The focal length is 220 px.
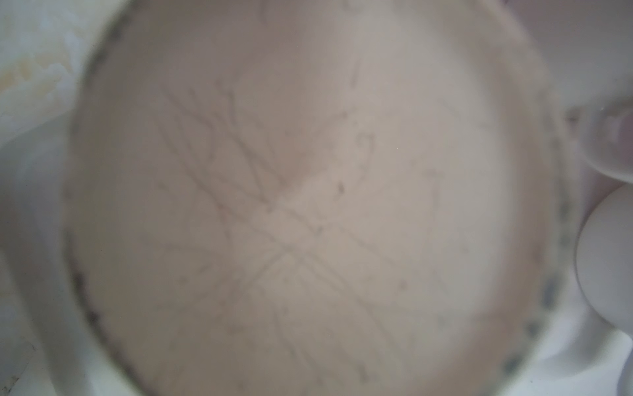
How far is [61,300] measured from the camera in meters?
0.132

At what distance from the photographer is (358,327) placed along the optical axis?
0.120 metres

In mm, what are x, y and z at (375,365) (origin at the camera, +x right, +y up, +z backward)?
(16, -49, -65)

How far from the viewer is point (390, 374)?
0.200ft

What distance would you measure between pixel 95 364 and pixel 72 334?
2.2cm

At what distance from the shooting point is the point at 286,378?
105 mm

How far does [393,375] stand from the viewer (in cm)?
6.1

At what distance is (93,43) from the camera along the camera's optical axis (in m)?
0.128

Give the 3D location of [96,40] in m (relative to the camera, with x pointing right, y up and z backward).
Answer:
(-0.130, 0.080, -0.127)

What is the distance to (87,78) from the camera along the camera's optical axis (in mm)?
129

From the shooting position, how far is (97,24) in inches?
4.99

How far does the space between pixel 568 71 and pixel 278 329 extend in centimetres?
15.6

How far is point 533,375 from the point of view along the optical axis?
12.3cm
